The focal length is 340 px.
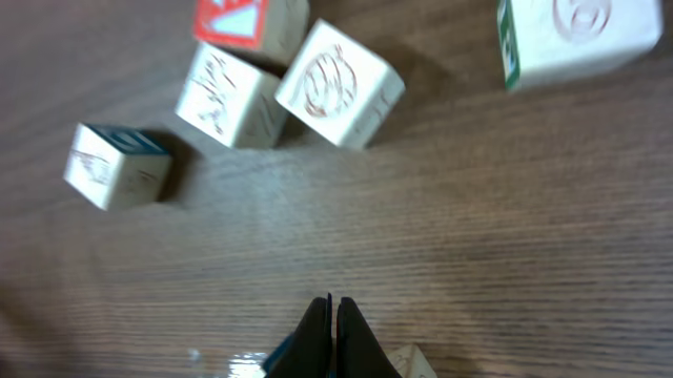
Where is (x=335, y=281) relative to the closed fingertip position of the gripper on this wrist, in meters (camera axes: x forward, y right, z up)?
(0.053, 0.001, -0.006)

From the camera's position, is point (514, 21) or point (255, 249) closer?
point (514, 21)

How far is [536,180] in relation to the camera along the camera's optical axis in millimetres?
118

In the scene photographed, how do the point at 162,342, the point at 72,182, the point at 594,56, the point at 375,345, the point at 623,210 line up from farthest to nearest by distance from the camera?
the point at 162,342 > the point at 72,182 > the point at 623,210 > the point at 594,56 > the point at 375,345

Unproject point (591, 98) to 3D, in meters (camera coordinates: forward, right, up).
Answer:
(0.110, 0.084, 0.030)

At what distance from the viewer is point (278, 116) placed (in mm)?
141

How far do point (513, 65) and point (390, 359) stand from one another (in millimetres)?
119

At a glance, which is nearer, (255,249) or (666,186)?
(666,186)

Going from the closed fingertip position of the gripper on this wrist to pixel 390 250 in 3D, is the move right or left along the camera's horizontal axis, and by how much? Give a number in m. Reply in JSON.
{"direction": "right", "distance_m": 0.023}

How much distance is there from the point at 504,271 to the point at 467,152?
4.5cm

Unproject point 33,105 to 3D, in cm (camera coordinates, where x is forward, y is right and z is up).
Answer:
(21.2, -18.8, 5.2)

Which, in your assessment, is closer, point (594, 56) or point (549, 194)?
point (594, 56)

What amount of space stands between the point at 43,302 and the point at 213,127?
204mm

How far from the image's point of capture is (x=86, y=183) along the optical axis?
0.510ft

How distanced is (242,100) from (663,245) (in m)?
0.15

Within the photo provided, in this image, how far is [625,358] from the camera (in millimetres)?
113

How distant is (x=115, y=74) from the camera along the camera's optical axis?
184 millimetres

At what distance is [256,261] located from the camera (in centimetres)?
16.2

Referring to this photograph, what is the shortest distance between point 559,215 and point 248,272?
131mm

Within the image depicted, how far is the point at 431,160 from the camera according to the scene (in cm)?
13.0

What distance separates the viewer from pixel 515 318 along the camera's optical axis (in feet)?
0.41

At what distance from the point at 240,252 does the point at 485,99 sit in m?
0.12

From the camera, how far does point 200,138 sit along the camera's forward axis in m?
0.17

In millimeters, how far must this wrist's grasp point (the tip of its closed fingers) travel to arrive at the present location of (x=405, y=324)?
57

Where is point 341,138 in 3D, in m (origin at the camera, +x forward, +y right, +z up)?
(0.111, 0.003, 0.016)

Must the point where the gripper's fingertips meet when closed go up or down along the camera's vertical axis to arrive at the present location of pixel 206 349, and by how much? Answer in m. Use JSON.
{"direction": "down", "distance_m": 0.050}

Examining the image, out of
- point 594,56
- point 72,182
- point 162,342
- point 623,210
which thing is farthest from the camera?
point 162,342
